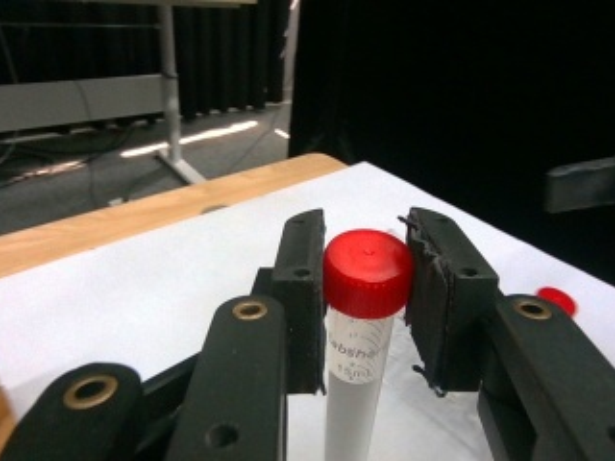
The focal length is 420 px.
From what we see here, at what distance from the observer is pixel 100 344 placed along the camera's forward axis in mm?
314

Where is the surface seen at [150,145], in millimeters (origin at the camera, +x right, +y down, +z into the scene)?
(-747, -410, 2032)

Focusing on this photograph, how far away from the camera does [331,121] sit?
5.088 feet

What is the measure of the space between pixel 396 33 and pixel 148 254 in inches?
42.36

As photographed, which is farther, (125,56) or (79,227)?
(125,56)

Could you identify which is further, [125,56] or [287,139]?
[287,139]

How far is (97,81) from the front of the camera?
5.050ft

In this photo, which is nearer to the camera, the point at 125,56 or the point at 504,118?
the point at 504,118

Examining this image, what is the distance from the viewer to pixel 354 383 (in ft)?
0.335

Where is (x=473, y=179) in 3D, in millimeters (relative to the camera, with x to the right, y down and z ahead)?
(445, -136, 1096)

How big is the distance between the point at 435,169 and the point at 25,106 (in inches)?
53.90

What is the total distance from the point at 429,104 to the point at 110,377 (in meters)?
1.224

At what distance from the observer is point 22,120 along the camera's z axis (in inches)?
57.68

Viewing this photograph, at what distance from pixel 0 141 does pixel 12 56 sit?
15.69 inches

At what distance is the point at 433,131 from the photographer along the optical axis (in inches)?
46.45

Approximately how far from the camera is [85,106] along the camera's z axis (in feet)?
5.131

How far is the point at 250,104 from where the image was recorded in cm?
256.4

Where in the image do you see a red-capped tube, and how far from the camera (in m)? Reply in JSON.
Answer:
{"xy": [364, 315], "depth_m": 0.085}
